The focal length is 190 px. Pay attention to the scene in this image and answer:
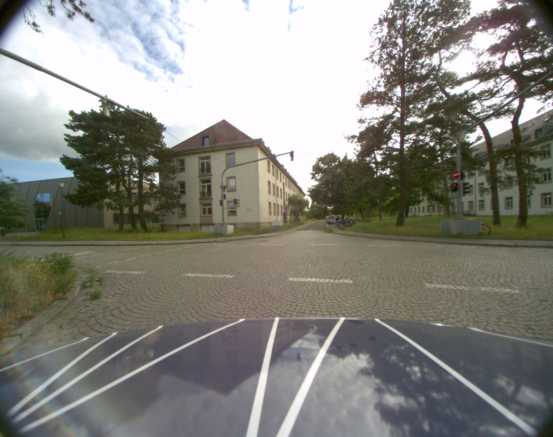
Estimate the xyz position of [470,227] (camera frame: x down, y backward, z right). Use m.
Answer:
(0.43, -11.67, 11.62)

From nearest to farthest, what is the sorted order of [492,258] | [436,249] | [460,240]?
[492,258] < [436,249] < [460,240]

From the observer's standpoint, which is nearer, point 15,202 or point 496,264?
point 496,264

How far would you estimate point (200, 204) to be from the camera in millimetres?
29151

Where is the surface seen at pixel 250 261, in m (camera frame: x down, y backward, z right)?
(1.57, -7.54, -1.04)

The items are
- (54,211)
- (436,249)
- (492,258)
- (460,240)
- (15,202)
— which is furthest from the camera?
(54,211)

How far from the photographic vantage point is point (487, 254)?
26.0 ft

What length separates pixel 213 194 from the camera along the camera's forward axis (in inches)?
1126

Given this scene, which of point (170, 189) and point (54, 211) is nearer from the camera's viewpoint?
point (170, 189)

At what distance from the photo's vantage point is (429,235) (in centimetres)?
1306

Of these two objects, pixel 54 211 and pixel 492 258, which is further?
pixel 54 211

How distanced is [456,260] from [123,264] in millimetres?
12657

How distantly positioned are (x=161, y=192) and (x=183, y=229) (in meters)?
8.42

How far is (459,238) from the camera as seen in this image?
11.8m

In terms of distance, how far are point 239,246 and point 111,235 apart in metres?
17.8

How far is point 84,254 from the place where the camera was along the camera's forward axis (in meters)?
10.6

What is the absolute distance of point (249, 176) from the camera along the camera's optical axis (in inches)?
1072

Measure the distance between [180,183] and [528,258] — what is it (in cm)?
3425

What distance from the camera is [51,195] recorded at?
36751 millimetres

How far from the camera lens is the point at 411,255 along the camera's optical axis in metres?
8.06

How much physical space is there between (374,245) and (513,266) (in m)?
5.38

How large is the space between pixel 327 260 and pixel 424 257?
12.8 ft

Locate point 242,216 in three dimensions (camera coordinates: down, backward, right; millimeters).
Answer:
(-621, -27649, -5017)
